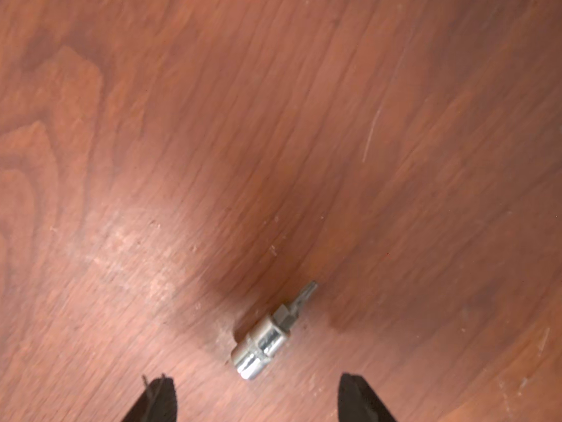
How far off is the spot at pixel (x=539, y=124) from whoever took this picture?
A) 22.5 centimetres
B) 49.0 centimetres
C) 10.3 centimetres
C)
The spot at pixel (x=524, y=311) and the spot at pixel (x=67, y=102): which is further from the camera?
A) the spot at pixel (x=67, y=102)
B) the spot at pixel (x=524, y=311)
B)
What's the z-distance of the spot at pixel (x=346, y=295) from the camera?
A) 25.6 centimetres
B) 11.2 centimetres
C) 7.4 centimetres
D) 16.9 centimetres
B)
In this picture, how far from the camera is the spot at pixel (x=194, y=227)?
A) 10.2 centimetres
B) 5.3 centimetres
A)
What's the z-distance of the spot at pixel (x=307, y=232) from the camera?
A) 5.7 centimetres
B) 3.1 centimetres
C) 10.5 centimetres
C)
From the camera, how far is the spot at pixel (x=79, y=96)?
A) 4.9 centimetres
B) 9.0 centimetres
C) 2.7 centimetres
B)
Determine the distance from the spot at pixel (x=194, y=227) to the spot at pixel (x=307, y=232).
A) 7.1 centimetres
B) 3.4 centimetres
C) 10.3 centimetres
D) 5.0 centimetres
B)
